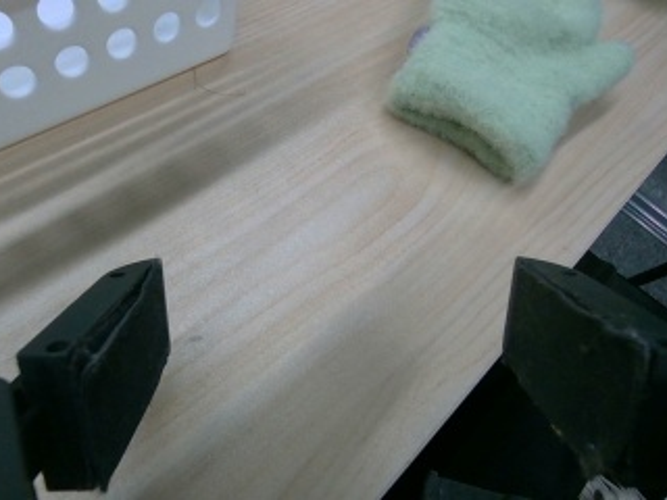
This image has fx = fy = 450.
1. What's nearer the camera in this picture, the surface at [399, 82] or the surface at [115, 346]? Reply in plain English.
Between the surface at [399, 82] and the surface at [115, 346], the one that comes first in depth is the surface at [115, 346].
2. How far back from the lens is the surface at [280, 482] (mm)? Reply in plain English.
The surface at [280, 482] sits 104 mm from the camera.
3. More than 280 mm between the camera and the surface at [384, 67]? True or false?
False.
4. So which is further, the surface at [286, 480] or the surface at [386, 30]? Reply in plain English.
From the camera's viewpoint, the farther of the surface at [286, 480] and the surface at [386, 30] is the surface at [386, 30].
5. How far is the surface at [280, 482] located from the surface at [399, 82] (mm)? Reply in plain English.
The estimated distance from the surface at [399, 82] to the surface at [280, 482] is 135 mm.
